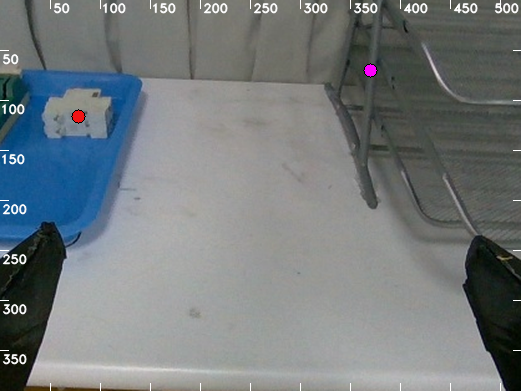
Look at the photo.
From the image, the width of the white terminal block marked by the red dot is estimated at 3.2 inches.
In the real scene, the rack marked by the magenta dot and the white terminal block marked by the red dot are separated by 13.3 inches, point to point.
